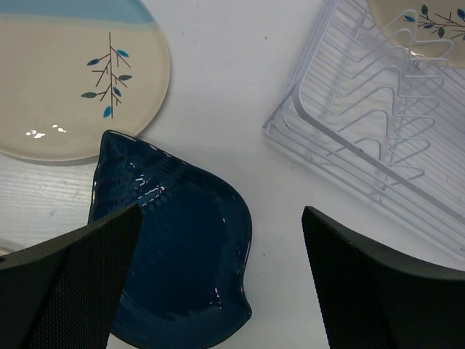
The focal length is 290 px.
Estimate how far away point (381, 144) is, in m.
0.394
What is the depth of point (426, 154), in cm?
41.9
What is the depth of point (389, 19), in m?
0.342
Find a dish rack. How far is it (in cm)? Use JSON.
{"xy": [370, 110], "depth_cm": 39.4}
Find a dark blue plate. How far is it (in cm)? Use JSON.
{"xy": [184, 301], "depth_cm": 26.1}
